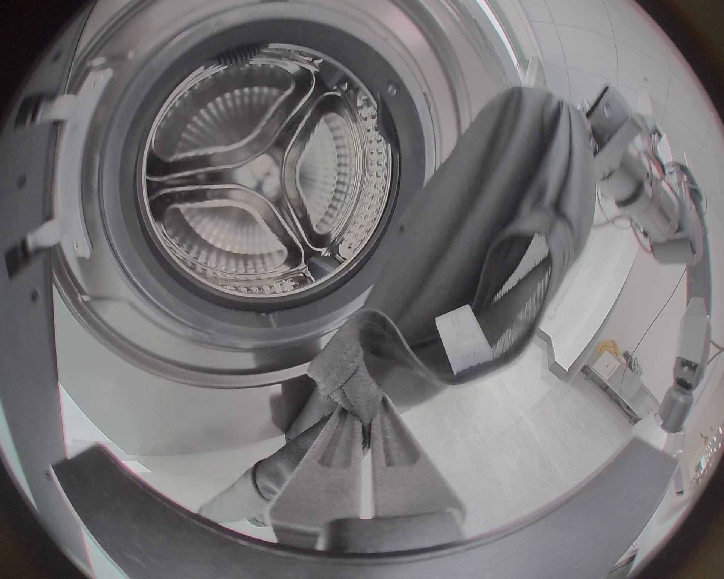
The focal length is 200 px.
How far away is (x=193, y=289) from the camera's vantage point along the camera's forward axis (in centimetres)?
16.9

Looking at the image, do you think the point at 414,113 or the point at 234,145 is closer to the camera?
the point at 414,113

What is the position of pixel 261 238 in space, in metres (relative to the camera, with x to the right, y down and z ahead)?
(-0.227, -0.114, 0.404)

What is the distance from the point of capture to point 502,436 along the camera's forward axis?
494 millimetres

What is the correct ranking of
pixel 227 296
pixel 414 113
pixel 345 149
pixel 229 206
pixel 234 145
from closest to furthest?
pixel 414 113 → pixel 227 296 → pixel 234 145 → pixel 229 206 → pixel 345 149

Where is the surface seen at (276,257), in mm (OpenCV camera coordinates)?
(-208, -77, 452)

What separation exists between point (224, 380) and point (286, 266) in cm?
33.7

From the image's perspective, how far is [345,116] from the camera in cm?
36.4

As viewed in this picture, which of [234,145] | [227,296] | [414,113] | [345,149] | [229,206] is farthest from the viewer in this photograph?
[345,149]

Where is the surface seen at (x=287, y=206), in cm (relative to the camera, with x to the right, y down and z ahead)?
(-16.4, -18.1, 39.6)

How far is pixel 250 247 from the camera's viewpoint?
0.400m

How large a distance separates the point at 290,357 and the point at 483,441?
676 mm

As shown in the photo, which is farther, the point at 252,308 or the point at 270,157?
the point at 270,157

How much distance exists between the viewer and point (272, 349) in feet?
0.693

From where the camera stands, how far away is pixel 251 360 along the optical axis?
20.1 centimetres

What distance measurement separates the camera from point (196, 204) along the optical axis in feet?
0.957

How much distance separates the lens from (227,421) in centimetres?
22.5

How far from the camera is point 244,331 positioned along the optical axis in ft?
0.590

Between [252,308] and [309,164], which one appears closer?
[252,308]

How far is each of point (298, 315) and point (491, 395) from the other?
0.898m

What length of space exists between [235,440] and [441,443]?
0.517 m

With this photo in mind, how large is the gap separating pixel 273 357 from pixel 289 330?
0.045 meters

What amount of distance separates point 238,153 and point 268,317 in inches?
12.30
